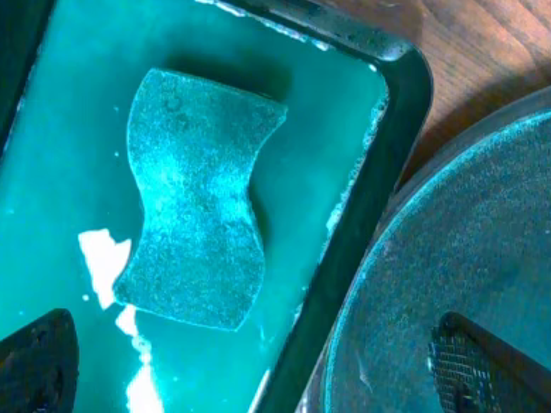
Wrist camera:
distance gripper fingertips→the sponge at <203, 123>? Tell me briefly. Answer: Measured at the fingertips, my distance to the sponge at <203, 123> is 13.2cm.
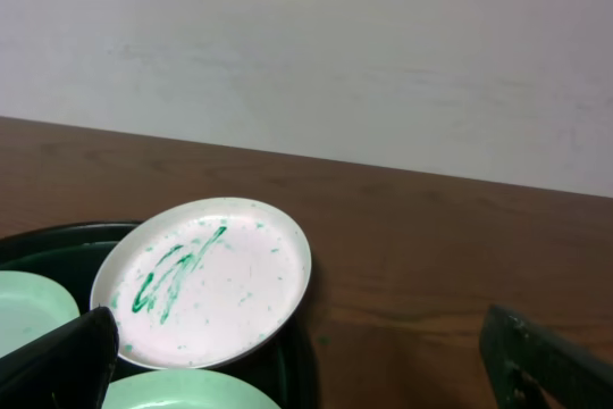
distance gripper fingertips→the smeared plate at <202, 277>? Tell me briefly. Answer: Measured at the fingertips, my distance to the smeared plate at <202, 277> is 24.7cm.
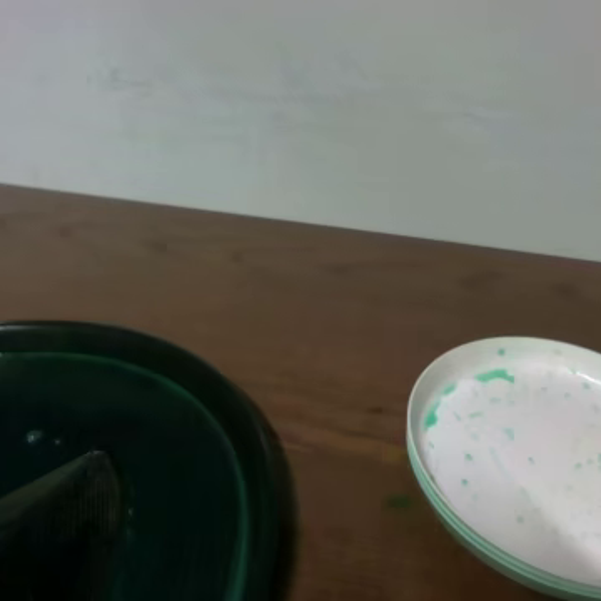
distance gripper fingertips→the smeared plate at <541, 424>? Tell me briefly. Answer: Measured at the fingertips, my distance to the smeared plate at <541, 424> is 27.7cm.
